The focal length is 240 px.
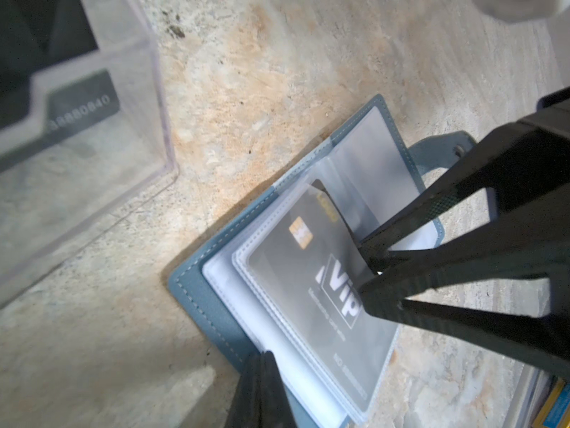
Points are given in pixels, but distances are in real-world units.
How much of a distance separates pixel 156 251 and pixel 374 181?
0.393ft

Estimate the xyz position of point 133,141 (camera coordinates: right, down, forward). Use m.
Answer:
(-0.053, -0.024, 0.079)

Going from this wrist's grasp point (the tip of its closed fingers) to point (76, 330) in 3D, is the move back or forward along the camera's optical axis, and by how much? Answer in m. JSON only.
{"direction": "back", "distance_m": 0.024}

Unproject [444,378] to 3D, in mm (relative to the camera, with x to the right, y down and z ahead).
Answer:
(109, 106, 172)

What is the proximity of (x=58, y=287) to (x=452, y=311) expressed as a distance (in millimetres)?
141

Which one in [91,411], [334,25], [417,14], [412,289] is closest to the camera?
[91,411]

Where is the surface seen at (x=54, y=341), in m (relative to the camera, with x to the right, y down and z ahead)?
(-0.070, 0.036, 0.063)

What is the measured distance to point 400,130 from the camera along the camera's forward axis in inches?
7.05

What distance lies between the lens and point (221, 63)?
0.11 metres

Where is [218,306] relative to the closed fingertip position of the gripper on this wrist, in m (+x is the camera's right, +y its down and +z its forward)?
(-0.014, -0.023, -0.004)

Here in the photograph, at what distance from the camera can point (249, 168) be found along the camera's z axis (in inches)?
4.26

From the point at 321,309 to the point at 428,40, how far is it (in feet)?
0.74

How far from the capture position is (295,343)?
0.09 m

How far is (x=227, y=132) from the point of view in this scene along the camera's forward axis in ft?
0.34

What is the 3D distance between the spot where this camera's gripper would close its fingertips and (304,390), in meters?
0.02

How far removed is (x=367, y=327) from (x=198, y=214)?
0.09m

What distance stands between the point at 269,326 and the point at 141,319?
0.154ft

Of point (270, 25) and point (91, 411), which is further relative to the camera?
point (270, 25)

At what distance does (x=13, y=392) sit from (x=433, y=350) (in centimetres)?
21.2

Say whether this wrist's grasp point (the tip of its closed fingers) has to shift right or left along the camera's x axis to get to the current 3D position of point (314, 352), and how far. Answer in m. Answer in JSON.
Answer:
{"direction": "right", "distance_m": 0.023}

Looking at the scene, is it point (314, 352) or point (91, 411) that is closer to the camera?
point (91, 411)

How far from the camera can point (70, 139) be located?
69mm

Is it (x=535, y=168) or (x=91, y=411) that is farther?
(x=535, y=168)

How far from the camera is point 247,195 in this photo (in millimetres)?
106

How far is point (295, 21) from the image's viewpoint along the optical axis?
0.14 meters

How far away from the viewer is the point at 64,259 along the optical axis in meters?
0.07

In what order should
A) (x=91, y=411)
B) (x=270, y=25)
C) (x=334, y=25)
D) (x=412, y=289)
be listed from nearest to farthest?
(x=91, y=411) → (x=412, y=289) → (x=270, y=25) → (x=334, y=25)
